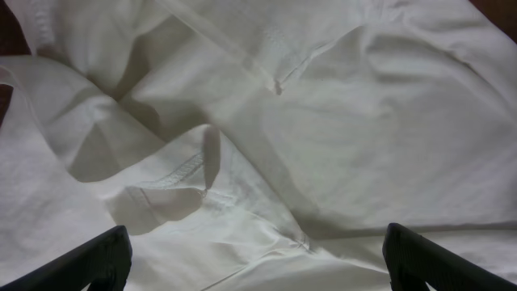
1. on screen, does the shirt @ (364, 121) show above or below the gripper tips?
In the camera image, the shirt @ (364, 121) is above the gripper tips.
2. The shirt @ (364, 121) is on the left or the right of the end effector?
I'd say right.
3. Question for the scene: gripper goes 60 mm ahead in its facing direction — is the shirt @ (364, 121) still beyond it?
yes
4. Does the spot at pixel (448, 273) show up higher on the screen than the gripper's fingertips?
No.
